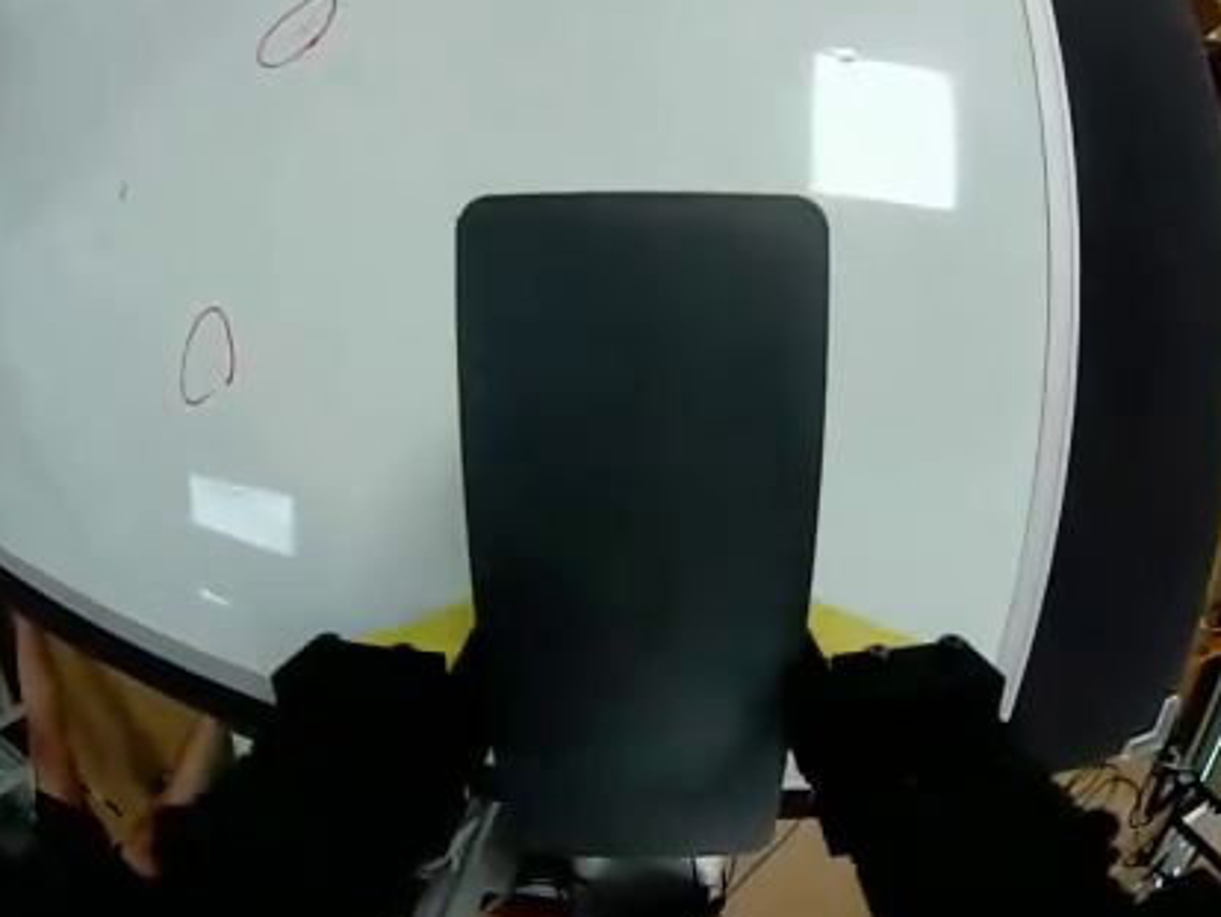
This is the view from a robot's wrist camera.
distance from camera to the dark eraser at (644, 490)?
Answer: 3.3 in.
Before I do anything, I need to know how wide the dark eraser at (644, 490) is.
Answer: 1.9 in.
